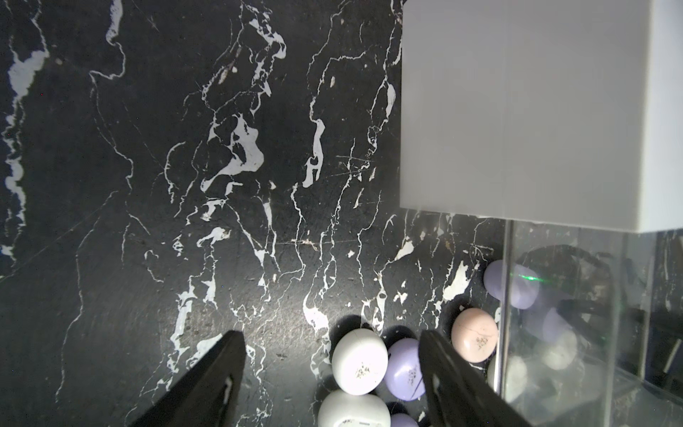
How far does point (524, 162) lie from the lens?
0.387 ft

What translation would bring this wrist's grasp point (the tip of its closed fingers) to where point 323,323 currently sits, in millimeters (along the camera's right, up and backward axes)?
(-10, -43, -111)

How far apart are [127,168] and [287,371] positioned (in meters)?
0.186

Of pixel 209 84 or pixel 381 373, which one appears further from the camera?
pixel 381 373

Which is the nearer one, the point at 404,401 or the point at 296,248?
the point at 296,248

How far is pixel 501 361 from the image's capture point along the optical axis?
135mm

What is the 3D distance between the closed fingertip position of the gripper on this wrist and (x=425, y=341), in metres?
0.038

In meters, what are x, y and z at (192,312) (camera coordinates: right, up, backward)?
(-0.104, -0.071, -0.175)

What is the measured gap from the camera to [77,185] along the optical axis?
0.494ft

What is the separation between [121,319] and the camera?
0.162 meters

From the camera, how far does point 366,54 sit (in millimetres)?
205

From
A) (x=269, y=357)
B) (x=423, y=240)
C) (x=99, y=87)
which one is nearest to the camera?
(x=99, y=87)

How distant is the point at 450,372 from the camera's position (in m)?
0.078

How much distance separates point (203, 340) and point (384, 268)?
0.513 ft

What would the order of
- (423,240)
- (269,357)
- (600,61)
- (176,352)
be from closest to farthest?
(600,61) < (176,352) < (269,357) < (423,240)

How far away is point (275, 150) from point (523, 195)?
160 mm

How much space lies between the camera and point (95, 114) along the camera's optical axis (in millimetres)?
151

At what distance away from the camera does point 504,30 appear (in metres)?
0.125

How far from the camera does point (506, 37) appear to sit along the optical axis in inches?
4.89

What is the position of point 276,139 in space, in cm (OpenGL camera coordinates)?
(-4.5, 5.1, -18.6)

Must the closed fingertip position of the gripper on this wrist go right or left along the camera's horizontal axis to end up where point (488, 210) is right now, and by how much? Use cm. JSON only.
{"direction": "right", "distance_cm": 8.9}

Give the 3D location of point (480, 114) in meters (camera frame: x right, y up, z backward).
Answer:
(0.086, 0.052, -0.141)

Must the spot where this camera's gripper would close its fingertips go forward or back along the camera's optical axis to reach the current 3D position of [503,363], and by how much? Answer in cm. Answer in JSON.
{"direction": "forward", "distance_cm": 4.0}

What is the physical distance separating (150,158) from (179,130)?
0.026 meters

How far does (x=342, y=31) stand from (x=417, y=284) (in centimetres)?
22.3

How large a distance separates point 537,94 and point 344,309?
188 mm

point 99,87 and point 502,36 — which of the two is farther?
point 99,87
